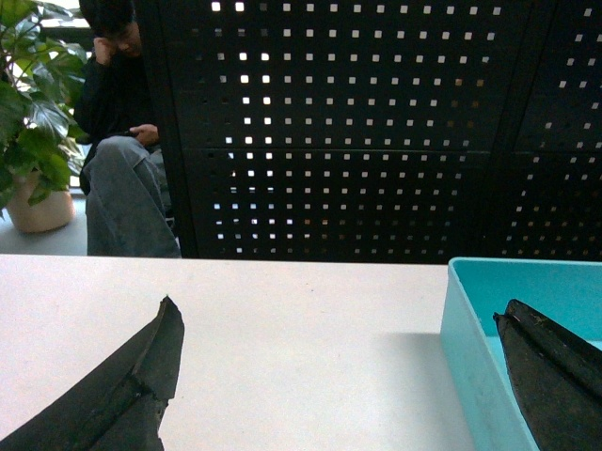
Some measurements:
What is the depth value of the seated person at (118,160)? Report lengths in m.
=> Approx. 1.01 metres.
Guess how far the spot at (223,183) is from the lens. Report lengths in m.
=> Approx. 0.76 metres.
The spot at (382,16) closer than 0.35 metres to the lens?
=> No.
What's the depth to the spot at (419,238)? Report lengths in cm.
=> Approx. 83 centimetres.
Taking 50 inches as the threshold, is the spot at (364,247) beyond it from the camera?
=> No.
